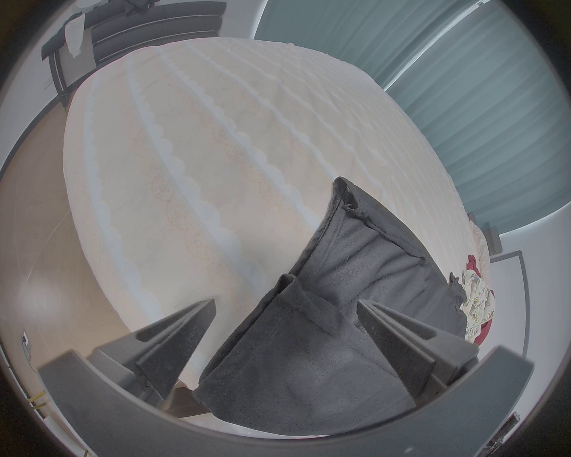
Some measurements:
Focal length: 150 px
The range from the camera to the spot at (248, 338) is 0.099 m.
From where the picture was taken, the spot at (307, 262) is about 0.135 m away.
Of the pair the spot at (406, 341) and the spot at (331, 173), the one farther out is the spot at (331, 173).
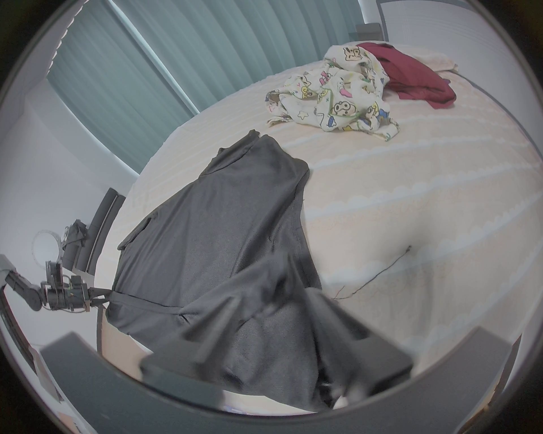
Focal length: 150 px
The range from the camera to the spot at (209, 226) is 0.224 m.
From where the picture was taken, the spot at (268, 153) is about 0.224 m away.
Of the pair the spot at (257, 103) and the spot at (159, 152), the one farther out is the spot at (159, 152).
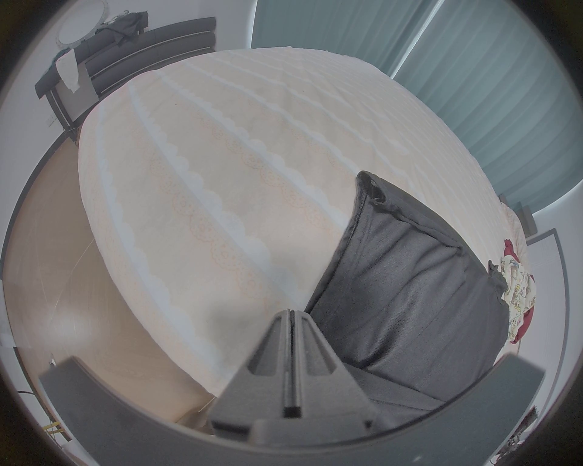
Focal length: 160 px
The range from the camera to the spot at (193, 241) is 0.111 m.
From where the picture was taken, the spot at (369, 297) is about 0.121 m away.
Of the pair the spot at (316, 306) and the spot at (372, 112), the one farther out is the spot at (372, 112).
